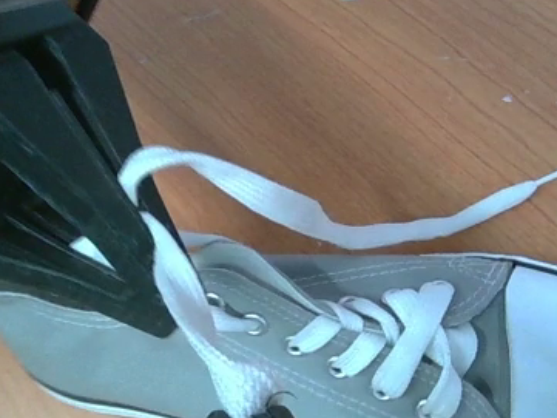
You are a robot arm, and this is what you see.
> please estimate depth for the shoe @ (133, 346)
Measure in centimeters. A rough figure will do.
22
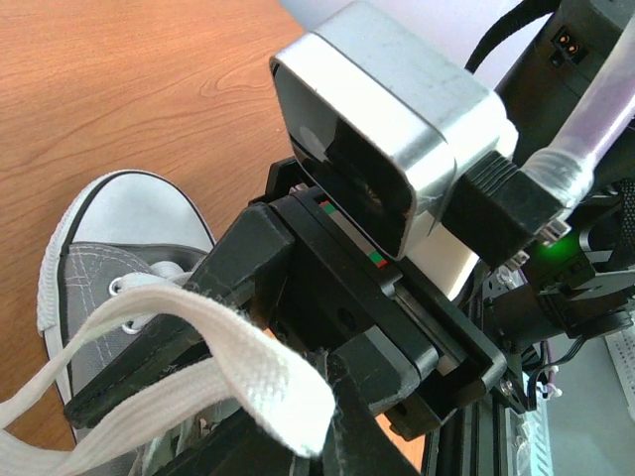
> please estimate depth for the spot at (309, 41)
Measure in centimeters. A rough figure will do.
8
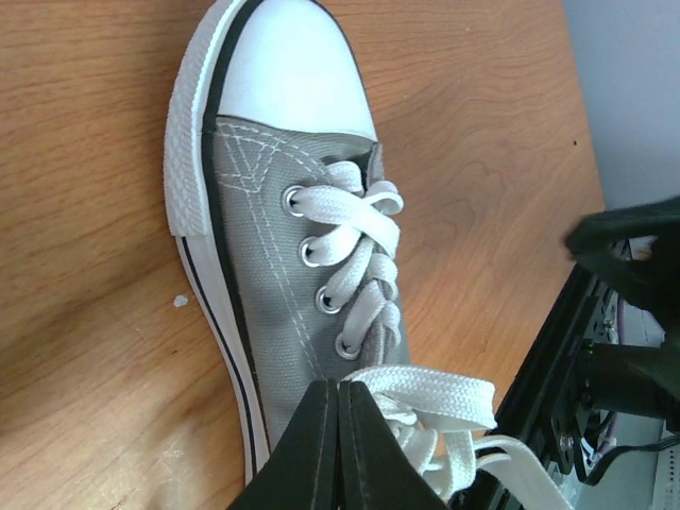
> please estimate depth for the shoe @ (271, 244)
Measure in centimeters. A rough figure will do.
12
